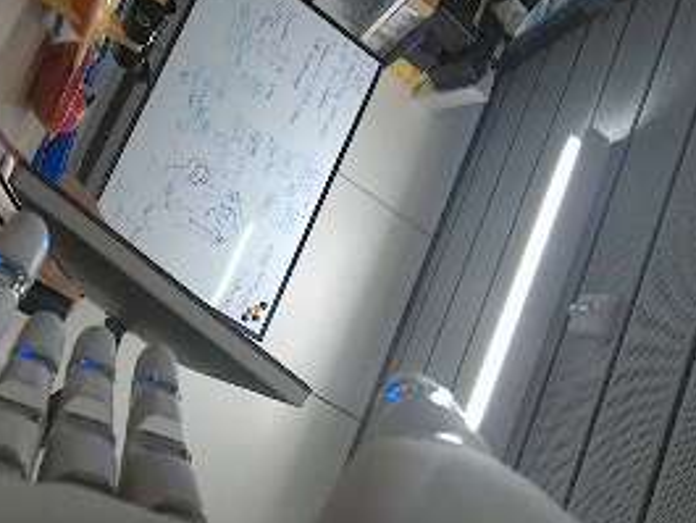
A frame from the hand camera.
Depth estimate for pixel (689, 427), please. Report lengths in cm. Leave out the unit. 159.9
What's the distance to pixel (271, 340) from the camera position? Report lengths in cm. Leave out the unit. 240.5
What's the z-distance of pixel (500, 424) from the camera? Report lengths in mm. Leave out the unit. 1971
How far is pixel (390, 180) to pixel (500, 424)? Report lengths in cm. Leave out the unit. 117.5
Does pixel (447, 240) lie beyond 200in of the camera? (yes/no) no
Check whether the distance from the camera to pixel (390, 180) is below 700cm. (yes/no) yes
